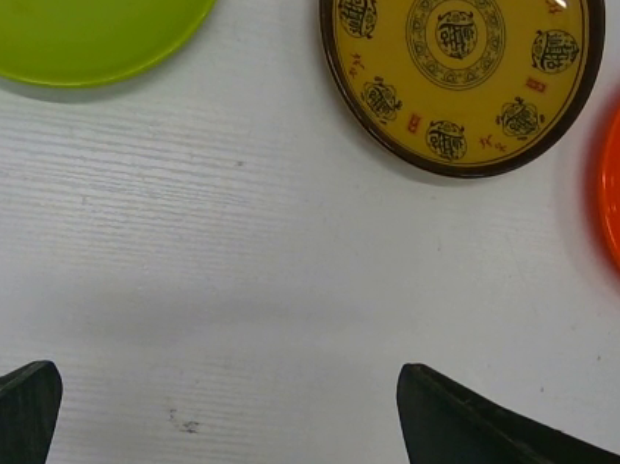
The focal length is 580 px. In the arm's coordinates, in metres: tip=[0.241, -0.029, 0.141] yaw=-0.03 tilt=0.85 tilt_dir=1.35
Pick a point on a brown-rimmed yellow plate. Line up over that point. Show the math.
Brown-rimmed yellow plate: at (462, 50)
Spot straight below the gripper: (181, 329)
Error right in the picture ~ 0.140 m
Error up in the picture ~ 0.141 m
Picture right, in the arm's axes = (cos(yaw), sin(yaw)) = (cos(-0.03), sin(-0.03)) = (1.000, -0.030)
Picture up, in the arm's axes = (-sin(yaw), cos(yaw)) = (0.030, 1.000)
Move = error right * picture right + error up * picture up = 0.140 * (1.000, -0.030) + 0.141 * (0.030, 1.000) = (0.144, 0.137) m
Target = tip + move = (0.241, -0.029) + (0.144, 0.137) = (0.385, 0.108) m
Distance to move = sqrt(0.144**2 + 0.137**2) = 0.199 m
Lined up already (within 0.02 m)? 0.199 >= 0.02, so no
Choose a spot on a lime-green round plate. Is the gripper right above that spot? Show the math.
Lime-green round plate: at (50, 6)
Spot straight below the gripper: (181, 329)
Error right in the picture ~ -0.058 m
Error up in the picture ~ 0.143 m
Picture right, in the arm's axes = (cos(yaw), sin(yaw)) = (cos(-0.03), sin(-0.03)) = (1.000, -0.030)
Picture up, in the arm's axes = (-sin(yaw), cos(yaw)) = (0.030, 1.000)
Move = error right * picture right + error up * picture up = -0.058 * (1.000, -0.030) + 0.143 * (0.030, 1.000) = (-0.054, 0.145) m
Target = tip + move = (0.241, -0.029) + (-0.054, 0.145) = (0.187, 0.116) m
Distance to move = sqrt((-0.054)**2 + 0.145**2) = 0.155 m
Lined up (within 0.02 m)? 0.155 >= 0.02, so no
